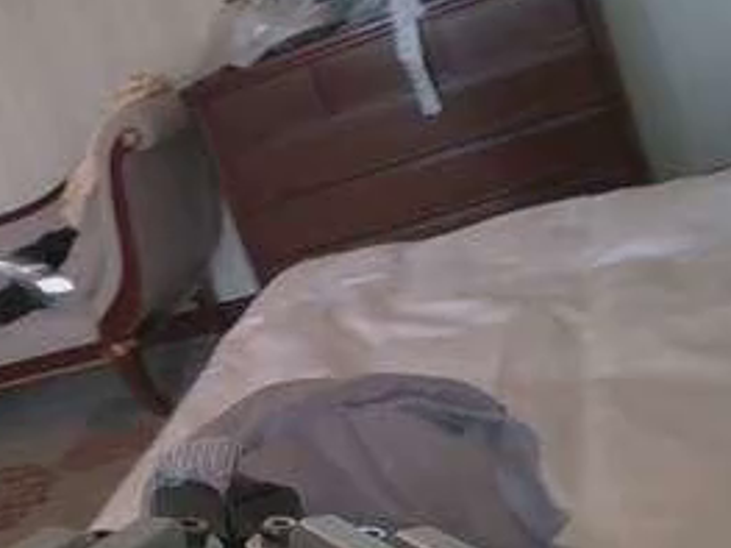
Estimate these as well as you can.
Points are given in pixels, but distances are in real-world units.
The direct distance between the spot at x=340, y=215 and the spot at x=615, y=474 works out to 7.9 feet.
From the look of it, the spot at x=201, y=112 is 10.6 feet from the camera.
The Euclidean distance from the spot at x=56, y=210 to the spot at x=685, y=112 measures 6.9 feet.
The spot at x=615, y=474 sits 2.9 feet from the camera.
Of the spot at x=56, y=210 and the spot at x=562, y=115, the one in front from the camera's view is the spot at x=562, y=115.
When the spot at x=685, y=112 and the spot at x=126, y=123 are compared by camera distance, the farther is the spot at x=685, y=112.
